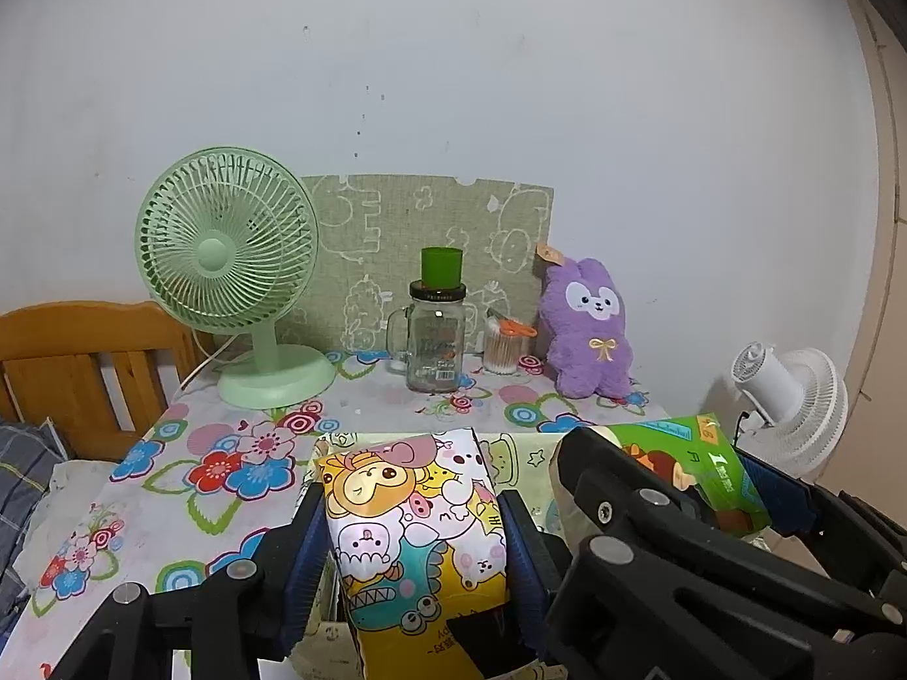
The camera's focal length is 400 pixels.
If the rule is 'grab the yellow cartoon-print tissue pack at (400, 554) unless it is closer to the camera than the green desk fan at (230, 280)', should the yellow cartoon-print tissue pack at (400, 554) be grabbed?
no

Which way should the camera turn, left or right, for the green pack at (695, 464) to still be visible after whatever is at the centre of the current view has left the frame?
right

If the camera had to face away from the green pack at (695, 464), which way would it rotate, left or right?
left

Measuring in pixels up from the bottom edge of the photo, is the yellow cartoon-print tissue pack at (400, 554) at a greater height than the purple plush bunny at (592, 325)?
no

Would the yellow cartoon-print tissue pack at (400, 554) need a longer hook than the purple plush bunny at (592, 325) to pull it in to the camera?
no

